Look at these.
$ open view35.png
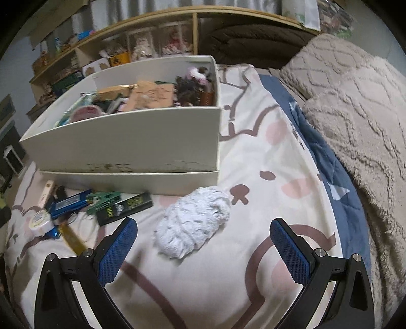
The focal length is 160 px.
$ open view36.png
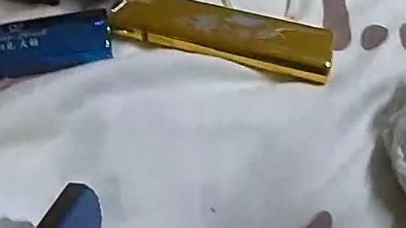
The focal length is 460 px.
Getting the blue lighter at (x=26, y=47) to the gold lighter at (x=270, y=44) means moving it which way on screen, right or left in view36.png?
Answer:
right
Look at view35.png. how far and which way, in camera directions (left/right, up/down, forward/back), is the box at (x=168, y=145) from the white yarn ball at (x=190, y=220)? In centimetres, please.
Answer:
left: 1.9 cm, up: 6.4 cm and forward: 0.2 cm
